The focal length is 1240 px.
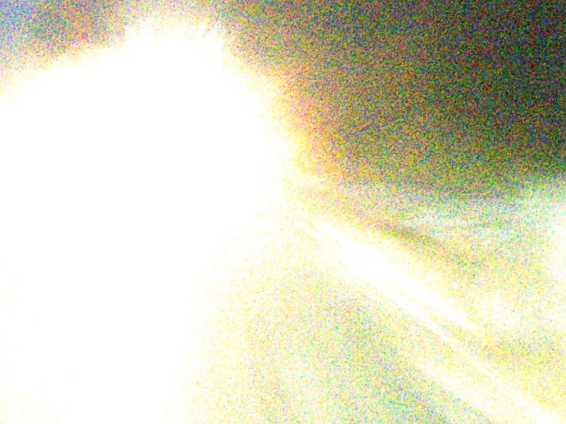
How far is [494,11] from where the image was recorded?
117ft

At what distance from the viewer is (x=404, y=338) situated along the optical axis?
9.07 meters

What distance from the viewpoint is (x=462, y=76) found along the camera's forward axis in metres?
34.8

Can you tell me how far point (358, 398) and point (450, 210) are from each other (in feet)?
47.2

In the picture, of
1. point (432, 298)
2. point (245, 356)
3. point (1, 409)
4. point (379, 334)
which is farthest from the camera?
point (432, 298)

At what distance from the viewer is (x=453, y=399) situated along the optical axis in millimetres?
7200

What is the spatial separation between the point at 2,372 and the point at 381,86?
3677 cm

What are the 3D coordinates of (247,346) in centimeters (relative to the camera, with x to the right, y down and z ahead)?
(-25, 90, 872)

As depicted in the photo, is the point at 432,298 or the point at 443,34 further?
the point at 443,34

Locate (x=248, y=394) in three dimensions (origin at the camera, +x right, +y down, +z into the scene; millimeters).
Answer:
(-195, 974, 7002)

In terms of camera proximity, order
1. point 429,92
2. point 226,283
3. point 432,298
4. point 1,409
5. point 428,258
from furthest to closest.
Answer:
point 429,92 > point 428,258 > point 226,283 > point 432,298 > point 1,409

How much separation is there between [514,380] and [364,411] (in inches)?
52.9

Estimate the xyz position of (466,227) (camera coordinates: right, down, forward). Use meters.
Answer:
(2.71, 0.21, 18.49)

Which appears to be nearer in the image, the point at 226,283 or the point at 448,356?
the point at 448,356

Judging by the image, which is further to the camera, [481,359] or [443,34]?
[443,34]

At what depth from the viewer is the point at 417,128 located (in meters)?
39.7

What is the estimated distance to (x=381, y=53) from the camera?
146 ft

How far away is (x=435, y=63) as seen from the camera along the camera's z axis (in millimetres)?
36498

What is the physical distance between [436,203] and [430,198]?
261mm

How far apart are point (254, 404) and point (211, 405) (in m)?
0.32

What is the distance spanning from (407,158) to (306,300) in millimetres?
32163

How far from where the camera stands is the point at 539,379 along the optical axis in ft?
25.5

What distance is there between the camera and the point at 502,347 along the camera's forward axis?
8.85m
